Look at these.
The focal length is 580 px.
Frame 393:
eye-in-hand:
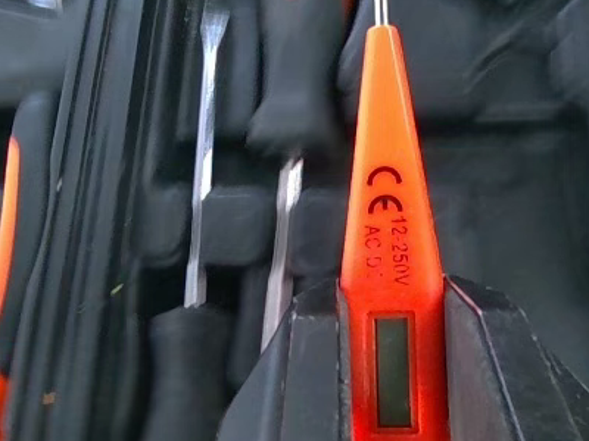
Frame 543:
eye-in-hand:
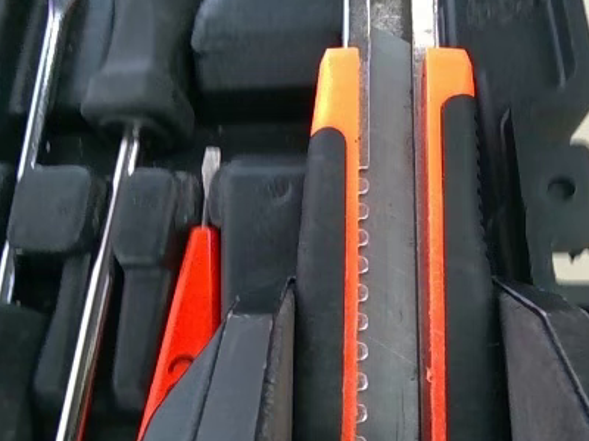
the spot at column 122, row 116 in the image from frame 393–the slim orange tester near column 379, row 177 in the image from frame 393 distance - 4 inches
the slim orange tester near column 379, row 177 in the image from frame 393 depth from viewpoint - 4 inches
